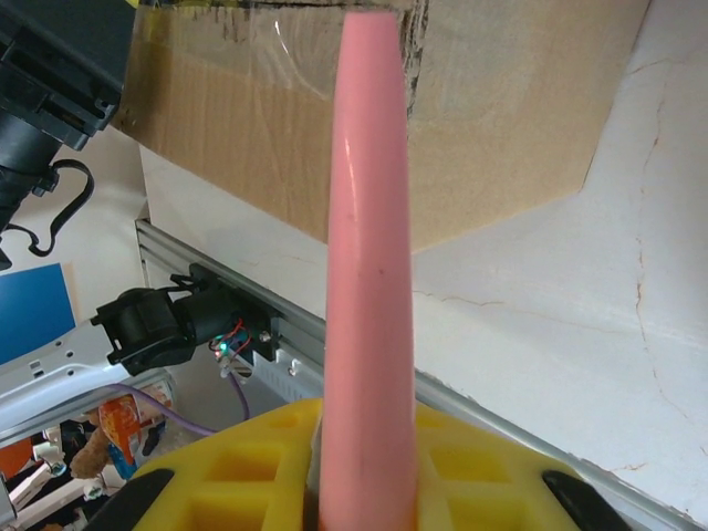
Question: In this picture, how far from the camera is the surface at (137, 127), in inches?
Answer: 8.9in

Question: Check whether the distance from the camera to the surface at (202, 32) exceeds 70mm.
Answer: Yes

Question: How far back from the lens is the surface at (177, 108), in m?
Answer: 0.190m

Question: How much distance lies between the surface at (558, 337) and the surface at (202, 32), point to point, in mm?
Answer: 245mm

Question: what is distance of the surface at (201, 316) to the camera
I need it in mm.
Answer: 504mm

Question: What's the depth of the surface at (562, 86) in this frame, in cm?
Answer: 16.9cm

